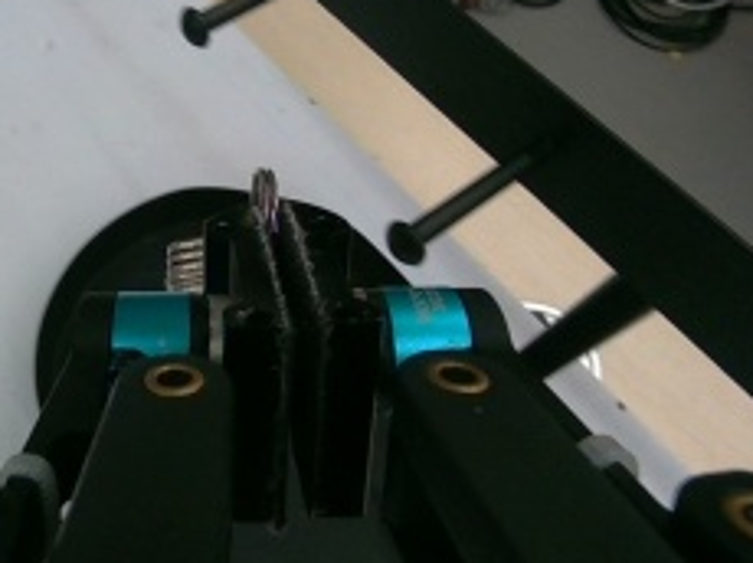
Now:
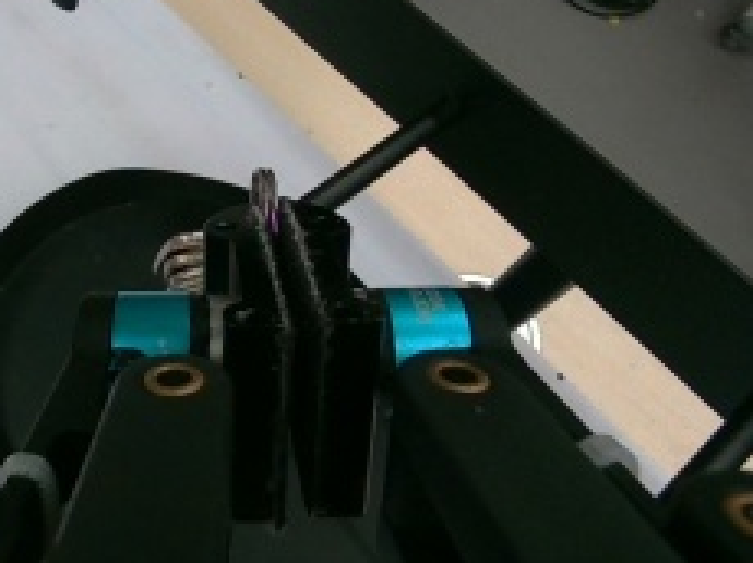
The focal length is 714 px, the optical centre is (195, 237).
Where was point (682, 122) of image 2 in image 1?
[744, 160]
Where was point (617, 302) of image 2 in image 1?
[698, 329]
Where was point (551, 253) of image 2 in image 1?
[635, 280]
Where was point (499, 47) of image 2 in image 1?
[554, 78]
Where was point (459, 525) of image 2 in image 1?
on the gripper
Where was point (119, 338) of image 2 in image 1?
on the gripper
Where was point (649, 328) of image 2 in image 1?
[727, 352]
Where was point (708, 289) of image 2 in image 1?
out of view
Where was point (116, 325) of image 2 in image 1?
on the gripper
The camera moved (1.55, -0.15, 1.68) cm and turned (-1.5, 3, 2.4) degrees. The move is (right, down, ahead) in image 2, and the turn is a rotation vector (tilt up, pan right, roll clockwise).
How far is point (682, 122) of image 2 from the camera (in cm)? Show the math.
Same point in image 1: (744, 160)
Lens distortion: small
Corrected for the turn = (744, 160) rotated by (1.5, -3, -2.4) degrees = (685, 123)
Shift in x = 685 - 682 = 3 px, too small to triangulate
Depth by eye ≈ 116.4 cm
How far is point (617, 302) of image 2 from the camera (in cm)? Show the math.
Same point in image 1: (698, 329)
Lens distortion: small
Corrected for the turn = (698, 329) rotated by (1.5, -3, -2.4) degrees = (646, 288)
Shift in x = 646 - 617 = 29 px
Pixels from centre = 646 - 195 = 451 px
Depth = (focal length · move right - pixels from centre · move ahead) / shift = (714 · 1.55 - 451 · 1.68) / 29 = (1106.7 - 757.68) / 29 = 349.02 / 29 = 12.0 cm
